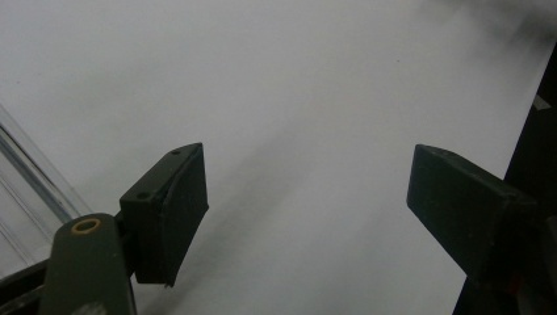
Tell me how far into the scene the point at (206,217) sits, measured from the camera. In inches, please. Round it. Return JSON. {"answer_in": 6}
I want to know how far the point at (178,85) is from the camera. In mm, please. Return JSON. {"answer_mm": 167}
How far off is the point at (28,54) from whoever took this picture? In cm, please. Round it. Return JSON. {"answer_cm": 15}
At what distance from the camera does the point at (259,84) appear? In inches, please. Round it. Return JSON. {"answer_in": 7}
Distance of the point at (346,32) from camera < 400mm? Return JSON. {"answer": true}
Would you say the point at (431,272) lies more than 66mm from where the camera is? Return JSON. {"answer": true}
